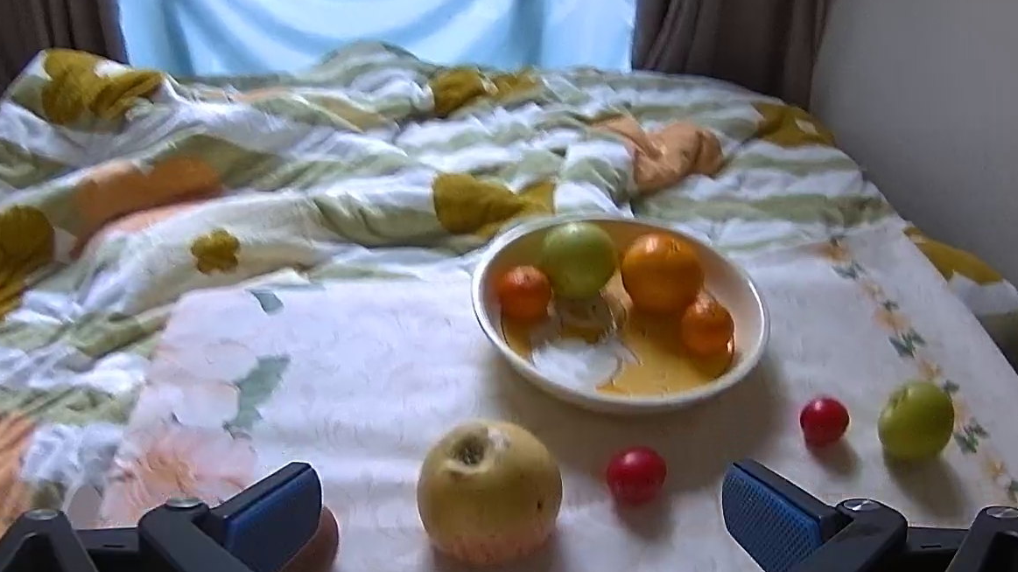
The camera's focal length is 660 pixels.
A grasp on the large yellow pear seen at (490,491) requires a jaw opening of about 67 millimeters.
The camera sees the large yellow pear seen at (490,491) at a depth of 278 millimeters.
